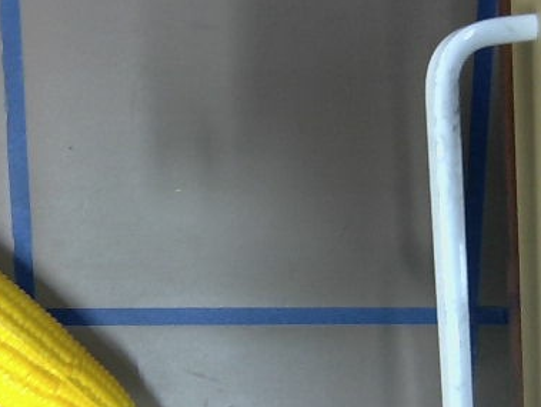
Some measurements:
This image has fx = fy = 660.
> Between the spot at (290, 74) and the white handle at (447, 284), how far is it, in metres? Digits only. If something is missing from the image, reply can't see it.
0.167
